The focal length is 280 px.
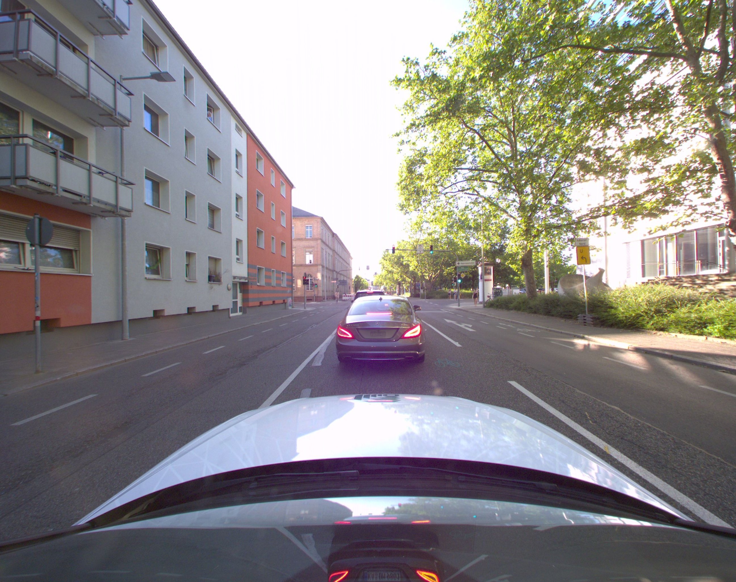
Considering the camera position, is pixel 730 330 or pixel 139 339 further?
pixel 139 339

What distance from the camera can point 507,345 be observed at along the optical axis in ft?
25.3

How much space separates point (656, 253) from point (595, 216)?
44.4 feet

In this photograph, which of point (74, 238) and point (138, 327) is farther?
point (138, 327)

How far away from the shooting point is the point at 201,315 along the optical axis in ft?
44.6

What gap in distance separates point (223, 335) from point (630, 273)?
31060 millimetres

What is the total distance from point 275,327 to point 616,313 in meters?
13.7

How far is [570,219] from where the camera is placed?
59.1 ft

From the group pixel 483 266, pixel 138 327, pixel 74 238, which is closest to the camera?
pixel 74 238

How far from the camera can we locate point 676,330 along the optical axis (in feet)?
26.6

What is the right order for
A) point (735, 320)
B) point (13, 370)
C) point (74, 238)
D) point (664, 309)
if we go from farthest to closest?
point (664, 309) → point (74, 238) → point (735, 320) → point (13, 370)

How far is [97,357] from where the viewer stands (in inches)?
272

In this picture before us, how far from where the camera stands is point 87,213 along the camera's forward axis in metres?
8.05

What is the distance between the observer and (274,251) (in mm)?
23166

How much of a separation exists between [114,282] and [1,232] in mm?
2738

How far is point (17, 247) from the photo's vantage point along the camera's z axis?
6880mm

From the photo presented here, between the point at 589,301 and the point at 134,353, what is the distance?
52.3 ft

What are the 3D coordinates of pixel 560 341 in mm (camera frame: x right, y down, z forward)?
(5683, 1552, 8341)

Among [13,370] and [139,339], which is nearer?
[13,370]

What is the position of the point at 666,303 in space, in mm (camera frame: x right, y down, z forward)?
(9786, 452, 9173)

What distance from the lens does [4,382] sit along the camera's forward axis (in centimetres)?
506

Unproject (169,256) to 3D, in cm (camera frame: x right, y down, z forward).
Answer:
(-842, -134, 1139)

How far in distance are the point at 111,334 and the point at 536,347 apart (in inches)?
512
